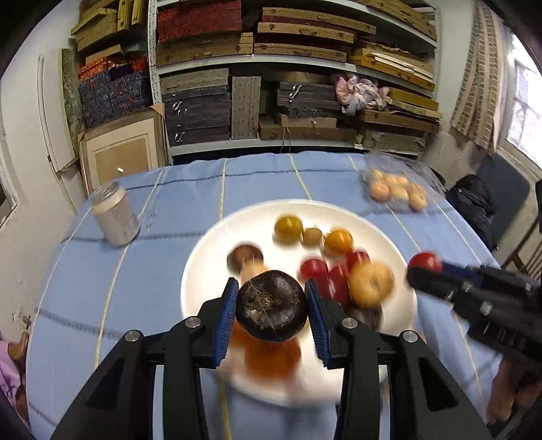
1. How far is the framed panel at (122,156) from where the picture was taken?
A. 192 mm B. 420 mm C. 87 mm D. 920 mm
D
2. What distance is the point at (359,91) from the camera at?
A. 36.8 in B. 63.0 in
A
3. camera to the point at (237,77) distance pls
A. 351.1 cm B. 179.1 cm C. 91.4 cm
C
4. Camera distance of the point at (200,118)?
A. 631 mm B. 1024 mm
B
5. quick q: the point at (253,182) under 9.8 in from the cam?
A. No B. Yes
A
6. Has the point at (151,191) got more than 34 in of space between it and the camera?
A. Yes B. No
B
